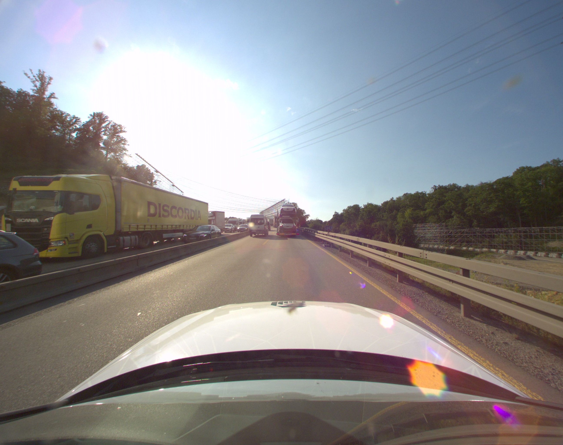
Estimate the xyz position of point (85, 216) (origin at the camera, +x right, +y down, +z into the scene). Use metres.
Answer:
(-8.80, -0.22, 9.25)

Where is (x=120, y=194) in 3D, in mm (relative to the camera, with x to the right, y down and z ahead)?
(-8790, -1420, 11201)

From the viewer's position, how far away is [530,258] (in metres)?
60.1

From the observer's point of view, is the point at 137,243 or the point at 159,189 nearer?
the point at 137,243

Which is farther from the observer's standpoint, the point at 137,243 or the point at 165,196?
the point at 165,196

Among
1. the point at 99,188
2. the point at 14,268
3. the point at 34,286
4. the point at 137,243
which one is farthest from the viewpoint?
the point at 137,243

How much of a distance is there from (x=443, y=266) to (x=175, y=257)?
68913 mm

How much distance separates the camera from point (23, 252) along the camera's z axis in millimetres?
4892

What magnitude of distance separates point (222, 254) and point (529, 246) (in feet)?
376

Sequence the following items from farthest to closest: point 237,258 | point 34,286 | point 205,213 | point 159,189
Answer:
1. point 205,213
2. point 159,189
3. point 237,258
4. point 34,286

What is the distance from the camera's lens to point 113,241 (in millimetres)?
10859

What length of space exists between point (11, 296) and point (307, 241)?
50.8ft

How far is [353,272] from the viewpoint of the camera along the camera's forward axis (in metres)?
6.39

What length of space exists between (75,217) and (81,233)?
28.1 inches

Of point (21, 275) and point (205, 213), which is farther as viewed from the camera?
point (205, 213)

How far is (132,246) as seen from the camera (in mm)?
12175

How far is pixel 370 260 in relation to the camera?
298 inches

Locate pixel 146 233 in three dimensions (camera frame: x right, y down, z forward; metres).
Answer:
(-8.79, 0.76, 13.30)

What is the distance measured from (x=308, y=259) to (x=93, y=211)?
33.1 ft

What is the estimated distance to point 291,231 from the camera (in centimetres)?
2497

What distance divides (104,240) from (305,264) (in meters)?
9.90

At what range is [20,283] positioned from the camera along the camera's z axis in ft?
12.9

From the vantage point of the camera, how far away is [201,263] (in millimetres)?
8151
